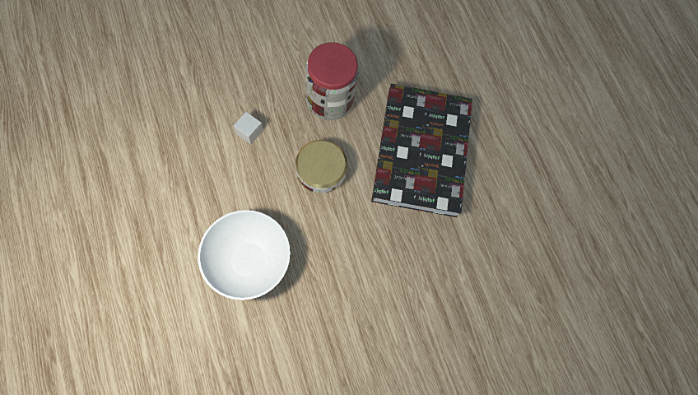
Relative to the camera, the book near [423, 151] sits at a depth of 856 millimeters.
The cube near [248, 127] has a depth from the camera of 834 millimeters.
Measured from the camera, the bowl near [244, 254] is 799 millimeters away.
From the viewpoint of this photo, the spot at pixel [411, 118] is 873 millimeters away.
